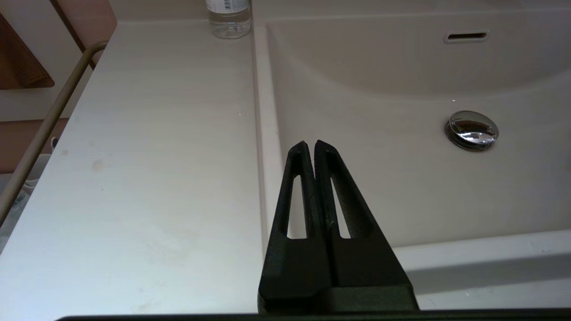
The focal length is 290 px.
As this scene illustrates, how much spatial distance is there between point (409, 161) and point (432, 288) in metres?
0.17

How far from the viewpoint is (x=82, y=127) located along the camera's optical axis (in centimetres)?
35.4

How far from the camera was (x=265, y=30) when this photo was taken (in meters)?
0.39

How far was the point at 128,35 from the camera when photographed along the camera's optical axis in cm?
48.9

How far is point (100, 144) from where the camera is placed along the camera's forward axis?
0.34m

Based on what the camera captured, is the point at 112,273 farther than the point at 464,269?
Yes

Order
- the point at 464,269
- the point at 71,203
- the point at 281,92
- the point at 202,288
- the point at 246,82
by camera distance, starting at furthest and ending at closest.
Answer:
the point at 246,82 > the point at 281,92 > the point at 71,203 > the point at 202,288 > the point at 464,269

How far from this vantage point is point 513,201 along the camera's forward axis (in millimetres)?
324

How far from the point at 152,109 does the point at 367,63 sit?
0.31 metres

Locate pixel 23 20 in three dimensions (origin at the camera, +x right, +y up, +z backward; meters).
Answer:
(-0.468, 0.258, -0.514)

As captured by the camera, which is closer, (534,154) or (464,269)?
(464,269)

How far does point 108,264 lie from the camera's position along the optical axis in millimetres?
252

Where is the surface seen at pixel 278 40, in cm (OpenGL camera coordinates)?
(-1.1, 17.8, -41.1)

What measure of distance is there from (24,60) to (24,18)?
9.1 cm

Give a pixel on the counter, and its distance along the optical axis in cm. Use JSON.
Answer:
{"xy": [156, 155], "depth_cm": 32.9}

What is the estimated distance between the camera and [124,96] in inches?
15.40

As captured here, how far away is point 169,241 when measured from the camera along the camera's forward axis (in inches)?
10.45

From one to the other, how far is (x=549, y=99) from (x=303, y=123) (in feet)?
1.22
